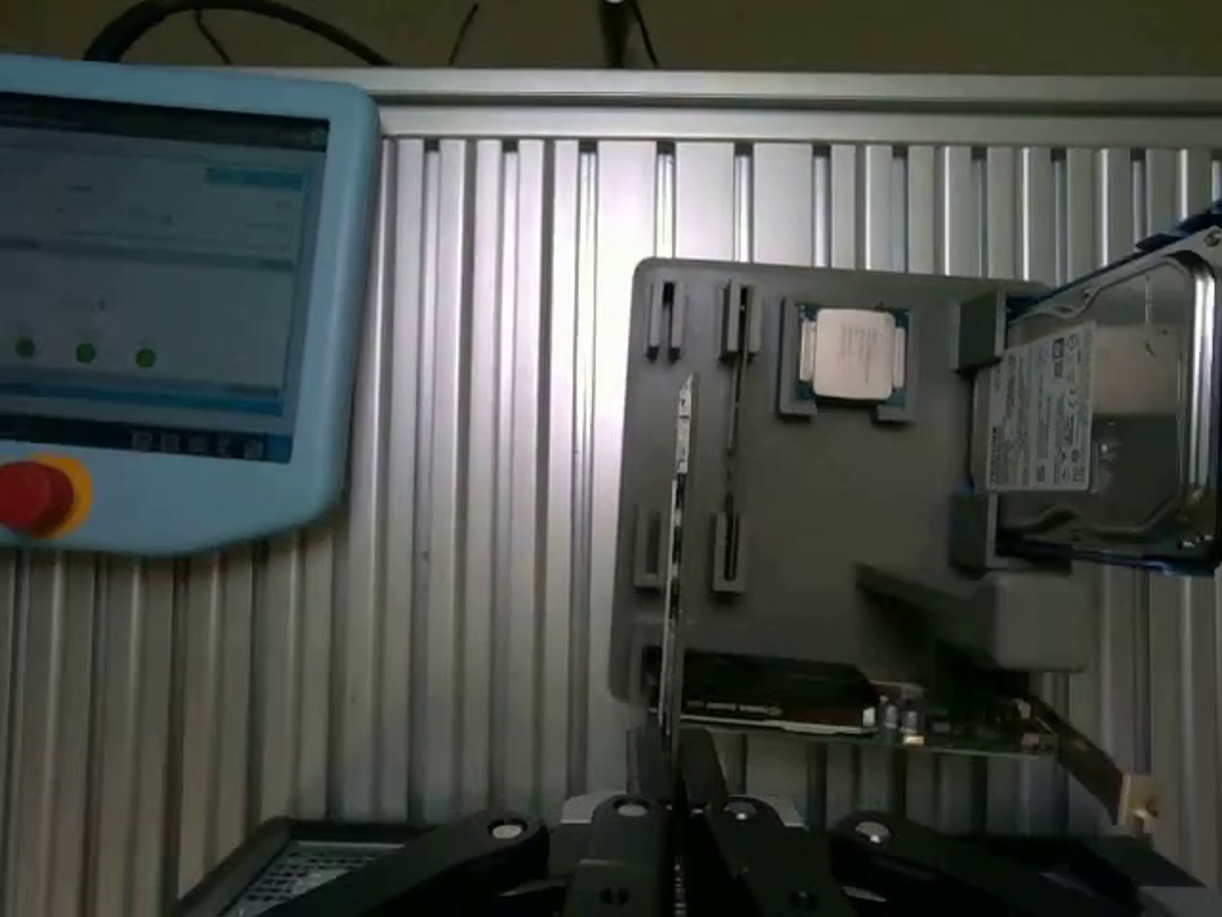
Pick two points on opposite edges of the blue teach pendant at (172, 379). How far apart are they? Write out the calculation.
Physical span ≈ 22.8 cm
Endpoints: (163, 553), (191, 68)
Apparent span = √((191 − 163)² + (553 − 68)²) = 486 px
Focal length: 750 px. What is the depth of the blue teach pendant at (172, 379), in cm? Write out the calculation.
Depth = focal length × physical span ÷ apparent span = 750 × 22.8 ÷ 486 = 35.2 cm
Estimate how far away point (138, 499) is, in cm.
33.7
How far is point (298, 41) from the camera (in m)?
1.307
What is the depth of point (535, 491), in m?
0.376
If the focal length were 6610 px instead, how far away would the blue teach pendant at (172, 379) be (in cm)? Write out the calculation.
Depth = focal length × physical span ÷ apparent span = 6610 × 22.8 ÷ 486 = 310.1 cm
